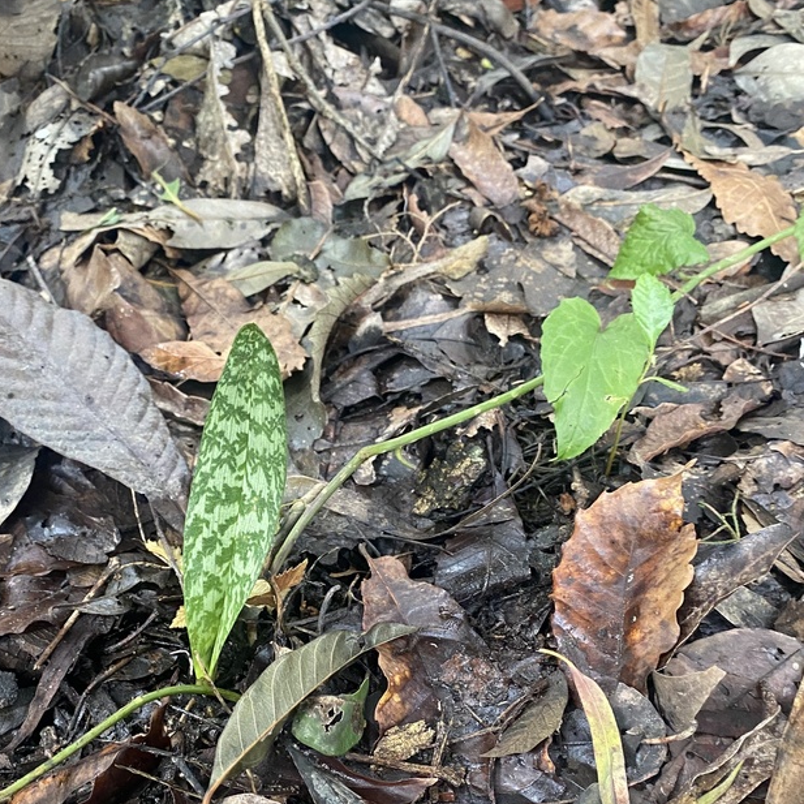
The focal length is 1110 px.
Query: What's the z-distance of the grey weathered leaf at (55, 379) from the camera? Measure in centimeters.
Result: The camera is 44 cm from the grey weathered leaf at (55, 379).
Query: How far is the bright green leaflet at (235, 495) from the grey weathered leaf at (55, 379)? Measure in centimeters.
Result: roughly 12 cm
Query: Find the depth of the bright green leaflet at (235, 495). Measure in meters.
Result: 0.36 m.
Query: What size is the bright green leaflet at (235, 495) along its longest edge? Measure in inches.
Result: About 5 in.
